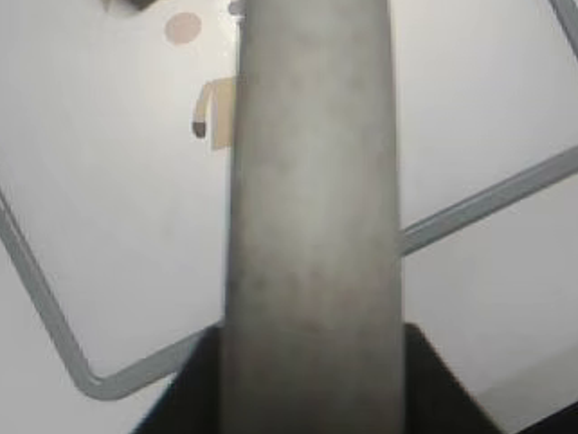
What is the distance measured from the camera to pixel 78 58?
0.32m

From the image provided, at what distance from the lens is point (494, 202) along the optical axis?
0.32 meters

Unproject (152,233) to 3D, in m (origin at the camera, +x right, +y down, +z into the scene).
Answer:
(-0.050, 0.006, 0.324)

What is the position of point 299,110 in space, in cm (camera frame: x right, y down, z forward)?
(0.1, -1.1, 8.8)

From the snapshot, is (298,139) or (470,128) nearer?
(298,139)

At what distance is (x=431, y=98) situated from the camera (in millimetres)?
317

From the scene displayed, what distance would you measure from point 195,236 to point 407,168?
0.267 feet

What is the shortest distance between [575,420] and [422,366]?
24.1 cm

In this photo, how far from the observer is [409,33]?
0.32 metres

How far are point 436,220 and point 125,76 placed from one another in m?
0.12

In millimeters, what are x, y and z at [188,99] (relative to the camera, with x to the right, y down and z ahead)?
(-36, -42, 321)

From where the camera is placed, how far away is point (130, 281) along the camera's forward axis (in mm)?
326

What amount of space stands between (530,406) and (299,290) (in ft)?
0.86

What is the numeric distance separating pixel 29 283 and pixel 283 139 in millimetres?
260

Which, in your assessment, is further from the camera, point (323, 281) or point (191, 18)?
point (191, 18)

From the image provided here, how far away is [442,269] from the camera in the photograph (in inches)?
12.82

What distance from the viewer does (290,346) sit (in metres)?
0.09

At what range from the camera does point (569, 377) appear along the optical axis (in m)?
0.32

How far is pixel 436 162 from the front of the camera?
31.8 cm

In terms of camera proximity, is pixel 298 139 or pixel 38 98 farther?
pixel 38 98

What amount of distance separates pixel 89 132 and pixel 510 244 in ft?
0.52
